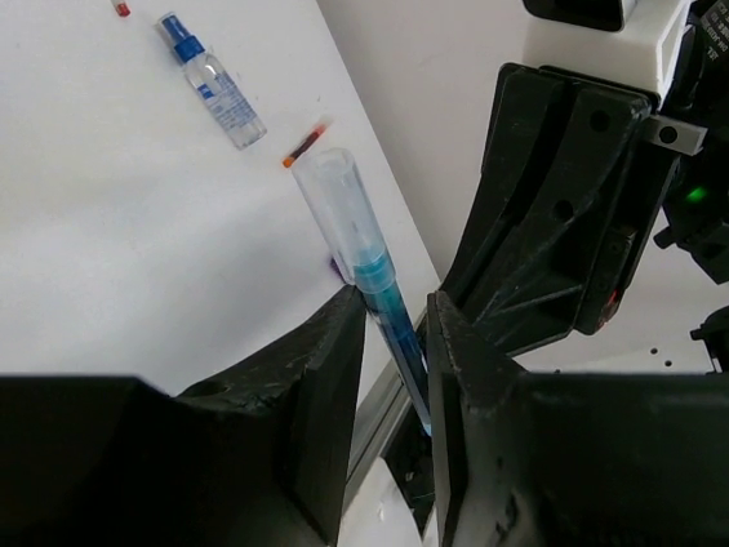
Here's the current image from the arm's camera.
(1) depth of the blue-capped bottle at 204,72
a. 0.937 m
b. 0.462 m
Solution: b. 0.462 m
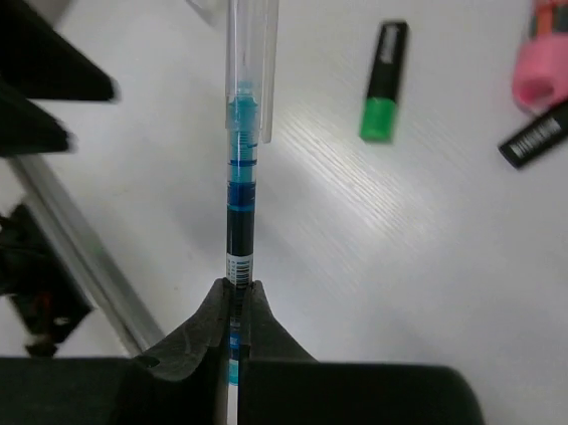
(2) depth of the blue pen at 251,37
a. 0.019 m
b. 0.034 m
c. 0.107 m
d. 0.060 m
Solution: c. 0.107 m
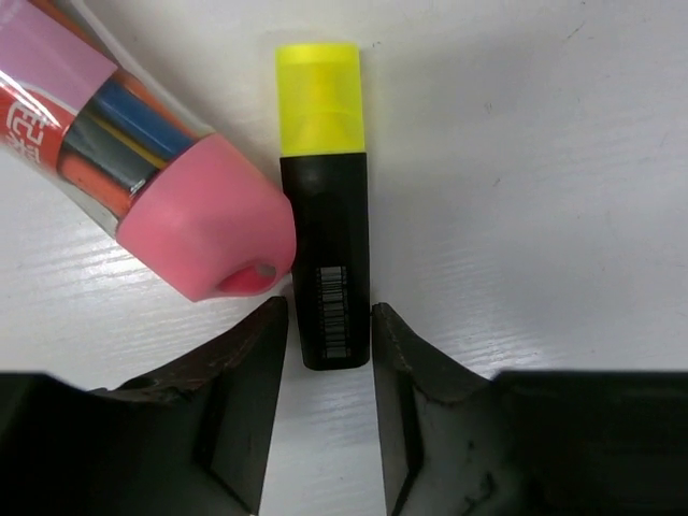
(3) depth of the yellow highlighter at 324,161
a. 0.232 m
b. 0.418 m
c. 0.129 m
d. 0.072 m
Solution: c. 0.129 m
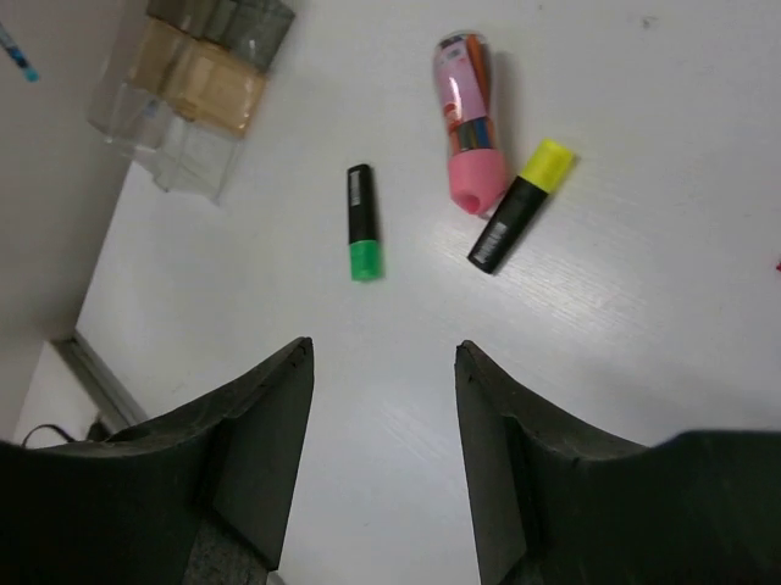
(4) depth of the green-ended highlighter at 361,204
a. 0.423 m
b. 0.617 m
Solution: a. 0.423 m
